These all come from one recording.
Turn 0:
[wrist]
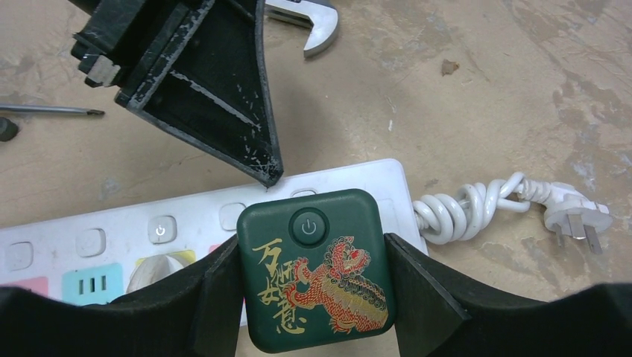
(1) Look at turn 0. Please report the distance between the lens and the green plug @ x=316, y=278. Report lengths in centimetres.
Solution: Approximately 11.8 centimeters.
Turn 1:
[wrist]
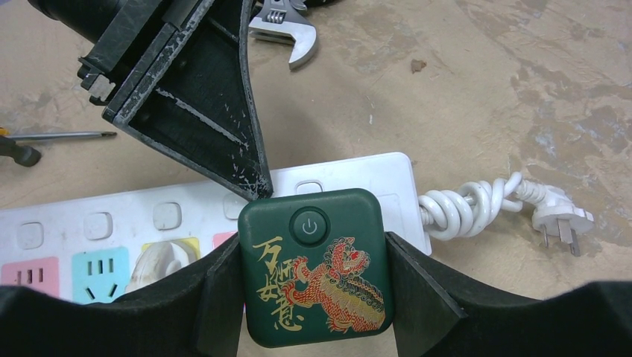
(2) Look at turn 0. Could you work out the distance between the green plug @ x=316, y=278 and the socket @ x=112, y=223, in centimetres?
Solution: Approximately 13.5 centimeters.
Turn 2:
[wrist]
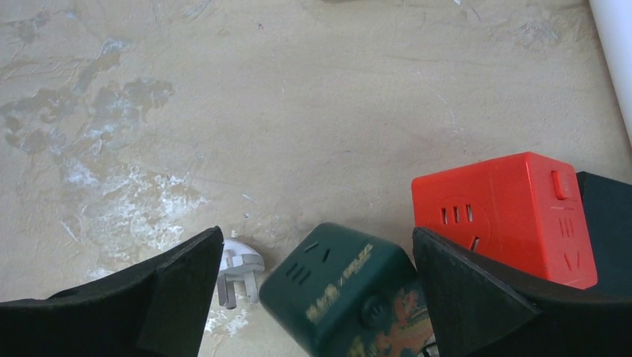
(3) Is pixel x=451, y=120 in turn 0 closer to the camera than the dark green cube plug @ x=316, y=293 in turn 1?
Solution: No.
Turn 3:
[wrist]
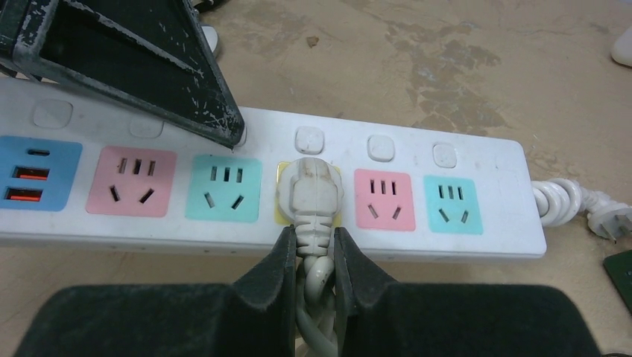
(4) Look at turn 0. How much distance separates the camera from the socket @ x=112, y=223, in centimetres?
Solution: Approximately 18.3 centimeters.
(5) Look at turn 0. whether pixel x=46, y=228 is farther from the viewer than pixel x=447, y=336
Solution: Yes.
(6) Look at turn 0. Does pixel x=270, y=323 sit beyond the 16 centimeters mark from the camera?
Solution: No.
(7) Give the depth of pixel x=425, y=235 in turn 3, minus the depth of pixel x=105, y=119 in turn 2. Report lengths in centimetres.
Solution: -6.2 centimeters.
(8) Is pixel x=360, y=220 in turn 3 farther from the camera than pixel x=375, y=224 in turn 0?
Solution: Yes.
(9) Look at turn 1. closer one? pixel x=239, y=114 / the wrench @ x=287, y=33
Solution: Pixel x=239, y=114.
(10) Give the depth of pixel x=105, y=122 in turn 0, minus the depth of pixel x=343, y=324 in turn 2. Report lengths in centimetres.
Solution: 13.1 centimeters.
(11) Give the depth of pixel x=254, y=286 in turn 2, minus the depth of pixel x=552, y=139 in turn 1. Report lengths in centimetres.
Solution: -5.7 centimeters.
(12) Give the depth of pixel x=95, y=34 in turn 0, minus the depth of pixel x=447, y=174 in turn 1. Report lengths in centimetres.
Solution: -14.0 centimeters.
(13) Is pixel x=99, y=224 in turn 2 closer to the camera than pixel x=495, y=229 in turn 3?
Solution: No.
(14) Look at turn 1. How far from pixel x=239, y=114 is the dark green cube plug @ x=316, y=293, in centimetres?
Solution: Approximately 9.3 centimeters.
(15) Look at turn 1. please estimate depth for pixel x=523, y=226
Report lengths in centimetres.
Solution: Approximately 22.8 centimeters.
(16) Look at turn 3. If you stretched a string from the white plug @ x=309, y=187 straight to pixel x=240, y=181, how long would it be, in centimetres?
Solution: Approximately 4.0 centimeters.
